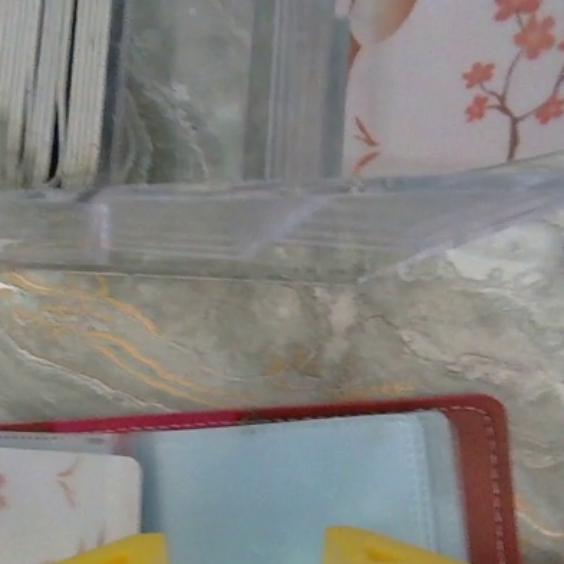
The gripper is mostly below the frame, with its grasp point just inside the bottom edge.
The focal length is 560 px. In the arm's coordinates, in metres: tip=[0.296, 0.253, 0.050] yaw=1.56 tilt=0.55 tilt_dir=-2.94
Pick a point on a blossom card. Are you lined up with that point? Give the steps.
Blossom card: pixel (462, 85)
Going straight down, the gripper lands at: (261, 524)
Error right in the image ≈ 0.032 m
Error up in the image ≈ 0.066 m
Image right, in the arm's axes = (cos(yaw), sin(yaw)) = (cos(1.56), sin(1.56)) = (0.011, 1.000)
Image up, in the arm's axes = (-sin(yaw), cos(yaw)) = (-1.000, 0.011)
Move = error right × image right + error up × image up = 0.032 × (0.011, 1.000) + 0.066 × (-1.000, 0.011) = (-0.066, 0.033) m
New position = tip + move = (0.296, 0.253) + (-0.066, 0.033) = (0.230, 0.286) m
Distance to move = √((-0.066)² + 0.033²) = 0.074 m
Lined up (within 0.02 m)? 0.074 ≥ 0.02, so no
